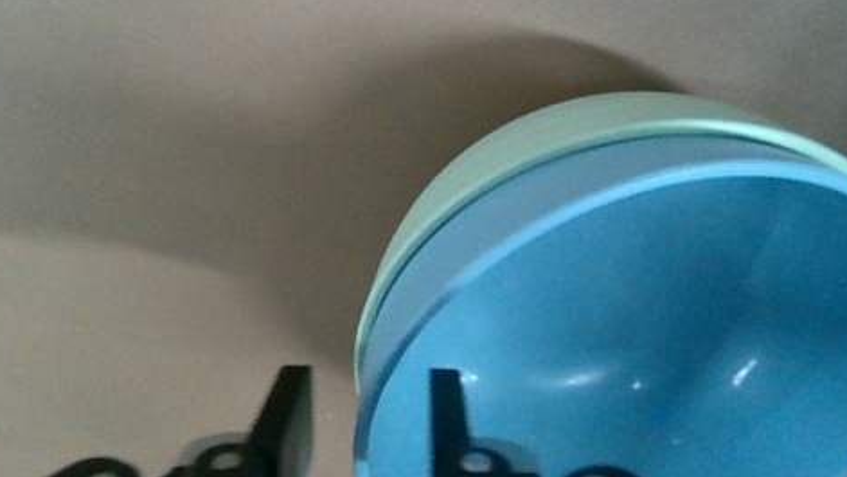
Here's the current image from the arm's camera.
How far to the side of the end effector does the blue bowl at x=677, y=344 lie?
0.090 m right
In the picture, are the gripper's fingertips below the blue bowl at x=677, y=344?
yes
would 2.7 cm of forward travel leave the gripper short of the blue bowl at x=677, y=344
yes
